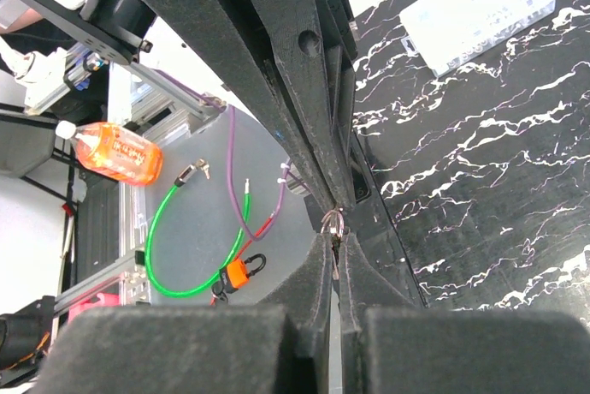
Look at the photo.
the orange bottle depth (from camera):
74.9 cm
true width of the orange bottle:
10.5 cm
